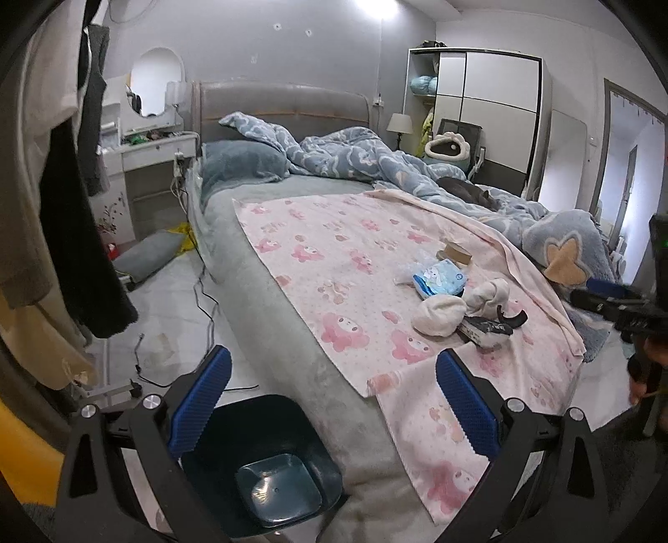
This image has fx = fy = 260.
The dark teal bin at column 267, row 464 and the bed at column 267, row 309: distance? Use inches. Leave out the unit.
15.6
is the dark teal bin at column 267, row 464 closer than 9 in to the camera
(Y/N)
N.
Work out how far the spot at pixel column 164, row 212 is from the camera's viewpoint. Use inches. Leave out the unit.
58.7
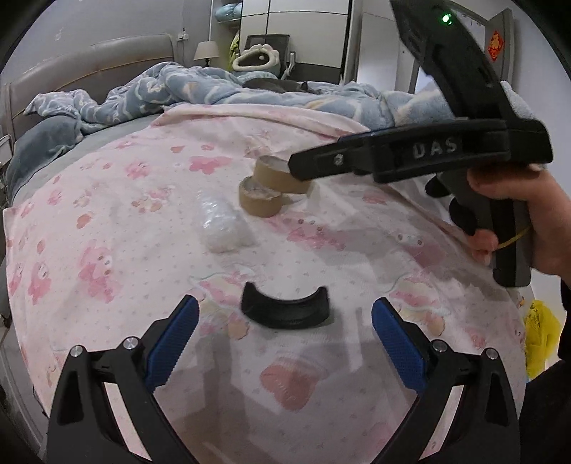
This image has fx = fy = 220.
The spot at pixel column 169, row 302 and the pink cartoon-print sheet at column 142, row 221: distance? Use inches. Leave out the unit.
4.1
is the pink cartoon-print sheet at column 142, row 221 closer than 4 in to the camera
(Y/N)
N.
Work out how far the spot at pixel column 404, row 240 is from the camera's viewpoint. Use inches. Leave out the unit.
7.6
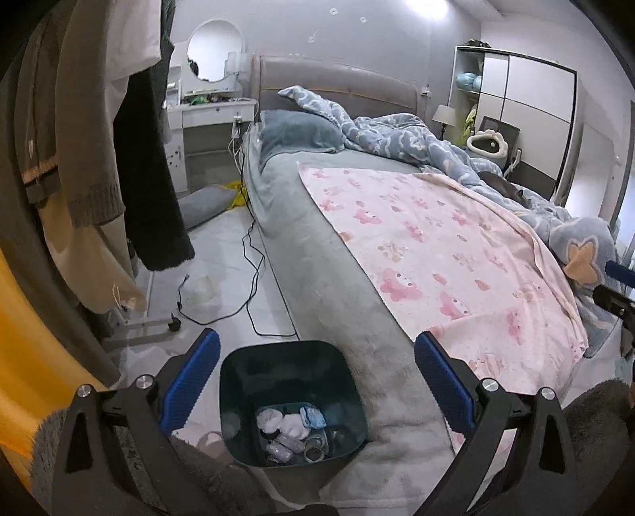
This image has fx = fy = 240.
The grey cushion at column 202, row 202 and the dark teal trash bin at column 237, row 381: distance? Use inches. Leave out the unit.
45.7
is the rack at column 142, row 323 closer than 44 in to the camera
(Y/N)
Y.
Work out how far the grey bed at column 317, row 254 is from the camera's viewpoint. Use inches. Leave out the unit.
19.2
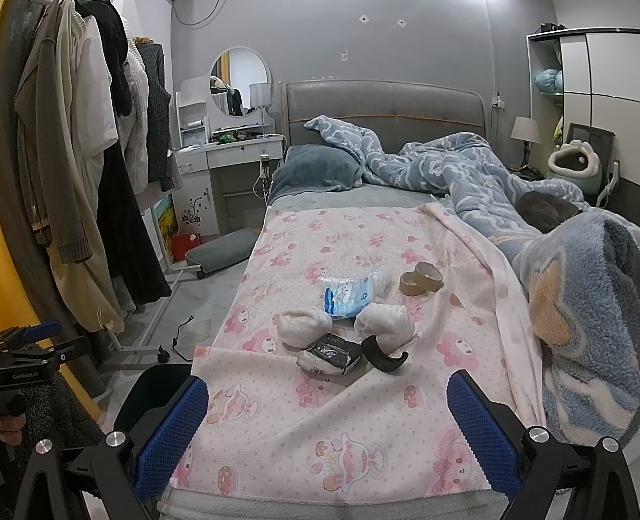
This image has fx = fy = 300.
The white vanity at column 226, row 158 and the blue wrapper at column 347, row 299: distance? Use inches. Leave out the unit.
62.9
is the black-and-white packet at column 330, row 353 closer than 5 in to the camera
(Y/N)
N.
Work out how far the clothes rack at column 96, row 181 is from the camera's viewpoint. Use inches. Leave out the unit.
24.9
